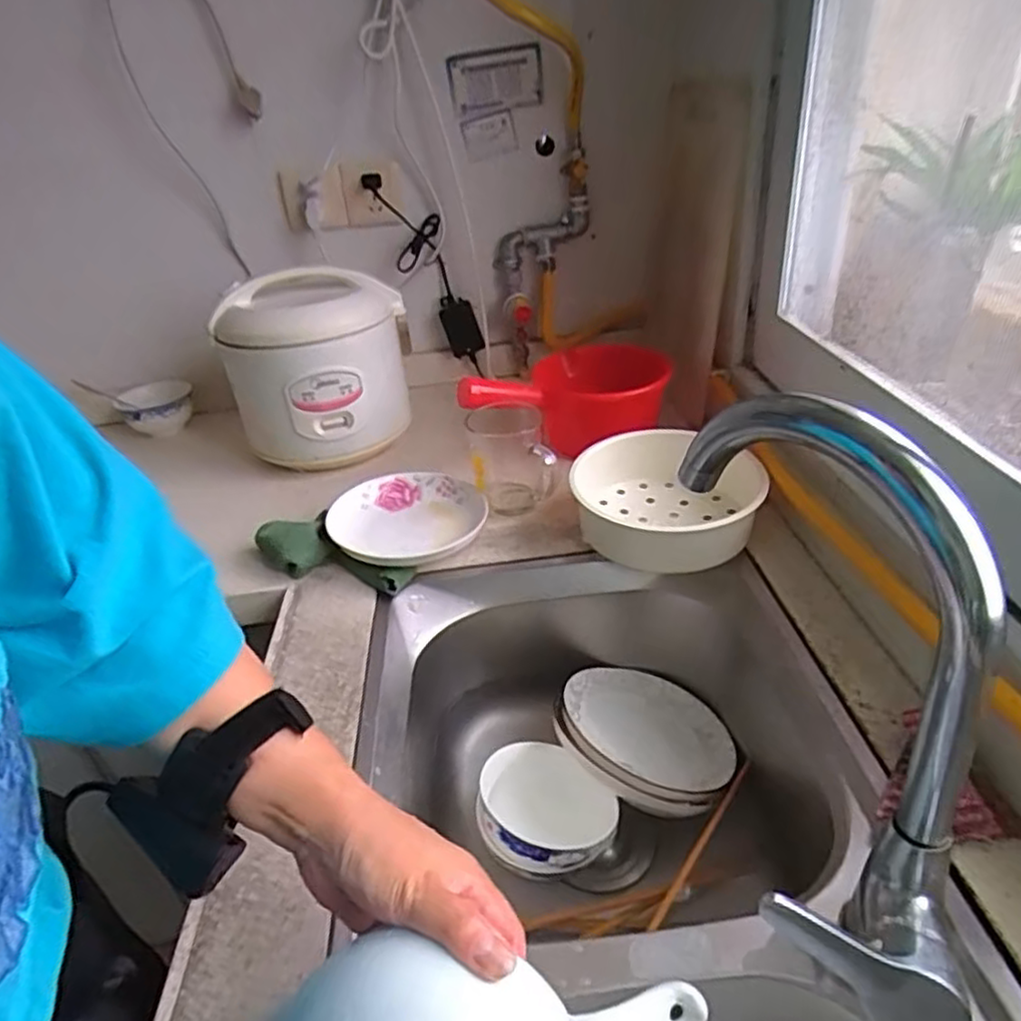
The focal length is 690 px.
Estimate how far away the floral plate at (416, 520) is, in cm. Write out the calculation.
Endpoints: (324, 520), (487, 520)
True span: about 18.0 cm
Span in pixels = 487 - 324 = 163 px
Distance = focal length * true span / span in pixels = 690 * 18.0 / 163 = 76.2 cm
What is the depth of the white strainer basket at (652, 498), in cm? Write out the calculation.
Endpoints: (570, 488), (770, 488)
True span: about 20.9 cm
Span in pixels = 770 - 570 = 200 px
Distance = focal length * true span / span in pixels = 690 * 20.9 / 200 = 72.1 cm
